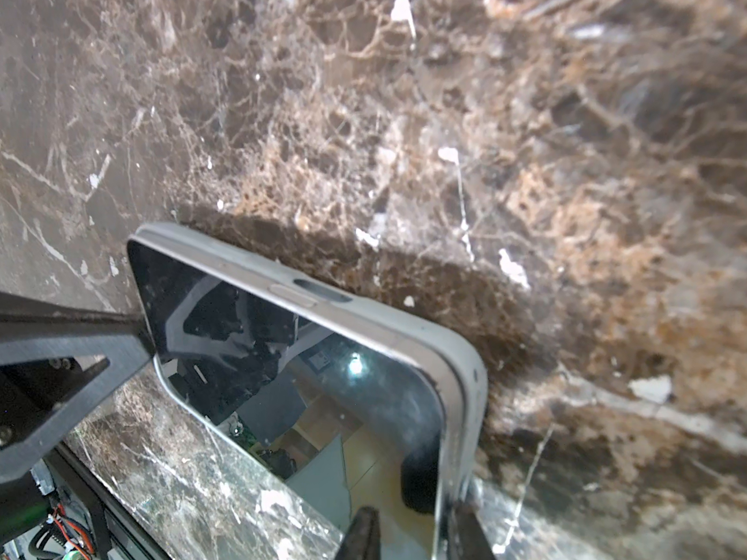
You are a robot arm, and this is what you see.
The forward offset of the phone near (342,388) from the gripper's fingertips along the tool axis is 2.5 cm.
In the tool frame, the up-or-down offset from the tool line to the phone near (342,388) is 2.0 cm up.
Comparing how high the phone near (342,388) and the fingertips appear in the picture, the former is higher.
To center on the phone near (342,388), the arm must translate left.
